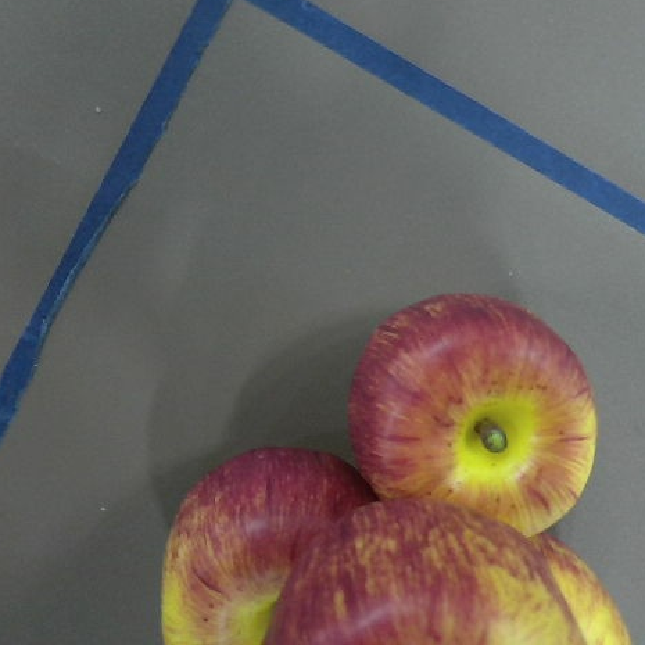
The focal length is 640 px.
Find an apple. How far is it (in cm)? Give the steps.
Pixel: (475, 415)
Edge pixels: (353, 376), (596, 438)
Apparent size = √((596 - 353)² + (438 - 376)²) = 251 px
True size ≈ 6.7 cm
Depth = focal length × true size / apparent size = 640 × 6.7 / 251 = 17.1 cm
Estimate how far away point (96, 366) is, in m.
0.213
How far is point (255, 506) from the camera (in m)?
0.170
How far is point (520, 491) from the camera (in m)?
0.167
